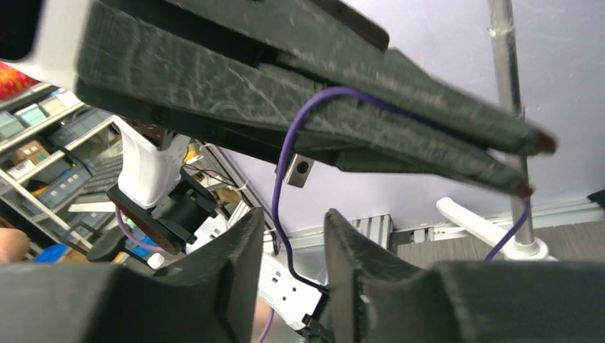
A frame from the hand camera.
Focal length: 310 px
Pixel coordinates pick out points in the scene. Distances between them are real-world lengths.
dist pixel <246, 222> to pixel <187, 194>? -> 35.2 centimetres
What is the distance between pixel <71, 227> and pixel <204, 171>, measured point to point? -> 305.4 centimetres
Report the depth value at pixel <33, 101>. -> 313.5 centimetres
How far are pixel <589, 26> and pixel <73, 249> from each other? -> 371.3 centimetres
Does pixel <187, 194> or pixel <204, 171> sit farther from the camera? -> pixel <204, 171>
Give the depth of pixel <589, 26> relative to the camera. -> 39.4 centimetres
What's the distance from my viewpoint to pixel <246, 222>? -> 11.9 centimetres
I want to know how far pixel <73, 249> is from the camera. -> 294.1 centimetres
